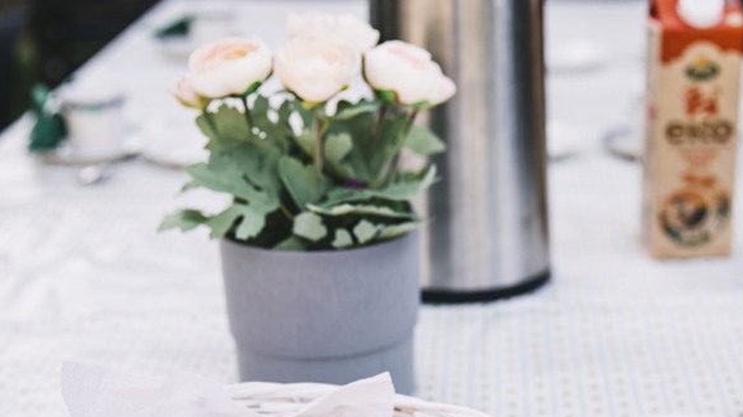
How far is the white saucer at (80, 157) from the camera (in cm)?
166.4
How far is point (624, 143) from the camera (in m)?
1.743
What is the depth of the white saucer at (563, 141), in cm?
175.4
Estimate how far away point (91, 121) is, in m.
1.647
